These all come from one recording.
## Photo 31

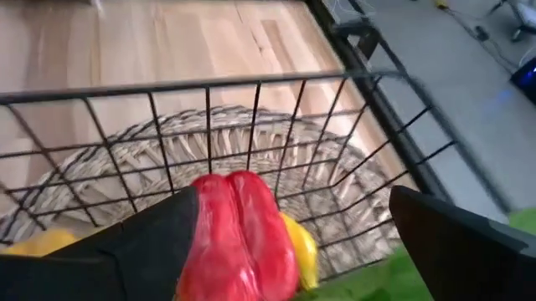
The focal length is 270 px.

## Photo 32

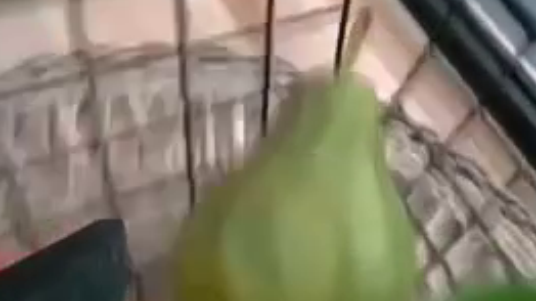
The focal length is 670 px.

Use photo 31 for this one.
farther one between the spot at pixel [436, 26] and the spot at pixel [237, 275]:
the spot at pixel [436, 26]
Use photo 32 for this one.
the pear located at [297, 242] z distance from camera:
183mm
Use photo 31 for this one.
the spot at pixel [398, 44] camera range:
1981mm
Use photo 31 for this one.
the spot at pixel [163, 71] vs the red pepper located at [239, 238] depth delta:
168mm
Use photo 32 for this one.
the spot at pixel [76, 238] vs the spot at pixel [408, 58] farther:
the spot at pixel [408, 58]
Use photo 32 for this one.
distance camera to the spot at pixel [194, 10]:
339mm
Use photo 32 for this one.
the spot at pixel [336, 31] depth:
342mm
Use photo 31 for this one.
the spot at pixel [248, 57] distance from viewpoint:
354mm
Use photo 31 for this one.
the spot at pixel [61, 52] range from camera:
294mm
